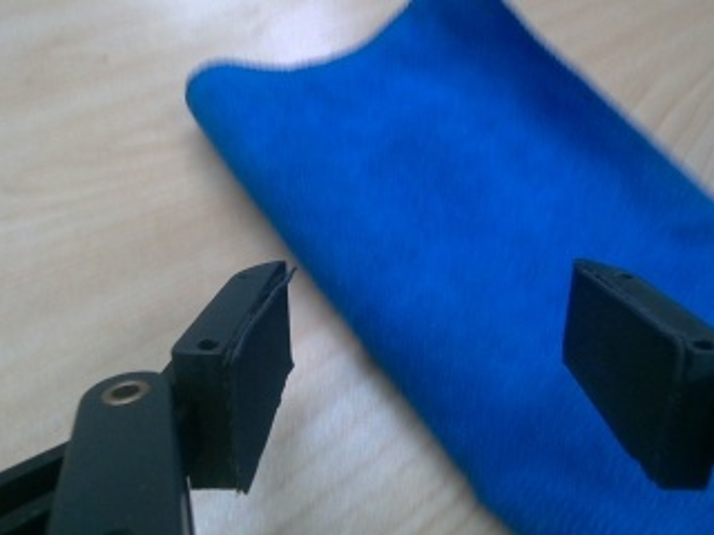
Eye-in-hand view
The image puts the point at 155,65 at a depth of 20.4 centimetres.
From the viewpoint of this photo, the point at 244,308 is 8.1 centimetres away.
Out of the point at 139,197 and the point at 610,417, the one further from the camera is the point at 139,197.
Along the optical axis, the point at 146,317 lies beyond the point at 683,462 by 7.4 centimetres.
The camera sees the point at 342,500 at a depth of 12.1 centimetres.
The point at 683,462 and the point at 155,65 sit about 22.0 centimetres from each other.
